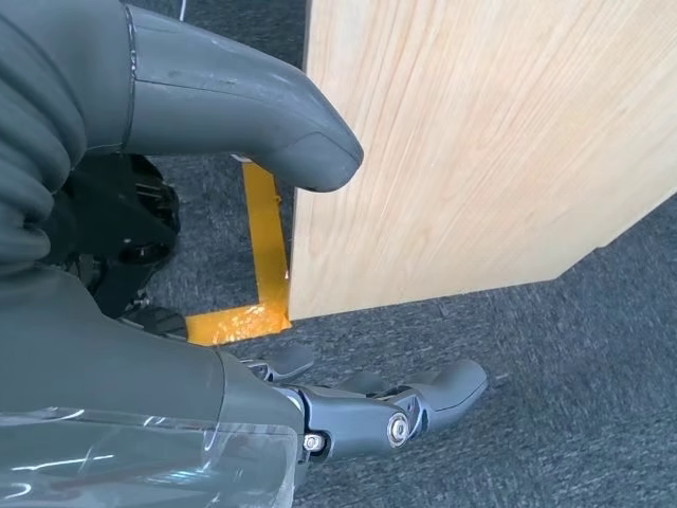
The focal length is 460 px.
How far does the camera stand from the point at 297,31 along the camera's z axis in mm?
1159

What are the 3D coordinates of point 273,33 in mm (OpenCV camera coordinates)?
(-160, -547, 1143)

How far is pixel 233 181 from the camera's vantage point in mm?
965

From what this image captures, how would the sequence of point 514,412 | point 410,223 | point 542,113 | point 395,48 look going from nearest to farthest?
1. point 395,48
2. point 542,113
3. point 410,223
4. point 514,412

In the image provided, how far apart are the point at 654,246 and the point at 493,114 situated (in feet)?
2.742

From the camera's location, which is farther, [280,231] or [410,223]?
[280,231]

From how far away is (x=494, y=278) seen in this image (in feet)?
2.827

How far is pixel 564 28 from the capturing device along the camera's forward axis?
0.353 m

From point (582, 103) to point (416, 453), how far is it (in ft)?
1.945

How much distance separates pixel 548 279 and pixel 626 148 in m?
0.460

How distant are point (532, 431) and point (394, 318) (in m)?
0.321

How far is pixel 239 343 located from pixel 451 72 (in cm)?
59.8

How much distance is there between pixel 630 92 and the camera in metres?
0.439

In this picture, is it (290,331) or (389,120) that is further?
(290,331)

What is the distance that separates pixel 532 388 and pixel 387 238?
1.495 ft

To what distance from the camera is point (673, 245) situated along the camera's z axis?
1.025m

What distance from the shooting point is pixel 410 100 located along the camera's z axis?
0.393m

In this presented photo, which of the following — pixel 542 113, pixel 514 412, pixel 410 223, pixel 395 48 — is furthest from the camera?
pixel 514 412

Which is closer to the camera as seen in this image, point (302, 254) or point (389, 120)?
point (389, 120)

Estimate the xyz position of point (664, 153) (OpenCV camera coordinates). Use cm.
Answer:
(41.7, -12.8, 55.7)

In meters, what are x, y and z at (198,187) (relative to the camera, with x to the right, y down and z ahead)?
(-0.284, -0.134, 0.946)

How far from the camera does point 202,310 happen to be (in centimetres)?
82.9

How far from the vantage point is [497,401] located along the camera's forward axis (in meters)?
0.812
